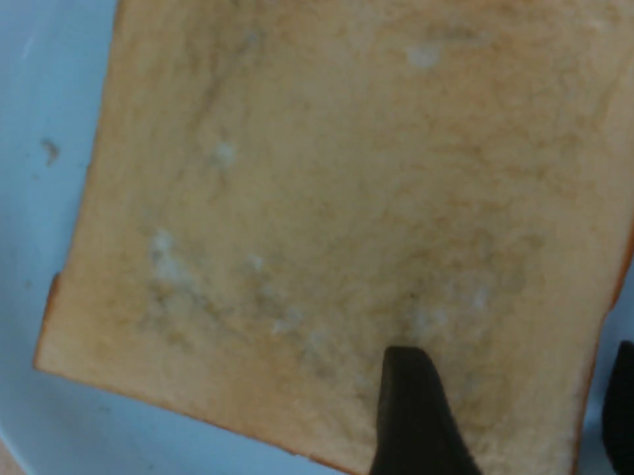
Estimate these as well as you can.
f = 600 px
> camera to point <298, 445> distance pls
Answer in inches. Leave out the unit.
4.8
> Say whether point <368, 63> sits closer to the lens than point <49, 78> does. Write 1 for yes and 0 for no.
1
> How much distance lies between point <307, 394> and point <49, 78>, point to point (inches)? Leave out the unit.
4.0
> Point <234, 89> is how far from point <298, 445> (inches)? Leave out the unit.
2.9
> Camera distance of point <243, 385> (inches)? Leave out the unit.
4.8
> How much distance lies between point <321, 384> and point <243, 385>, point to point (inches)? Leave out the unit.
0.6
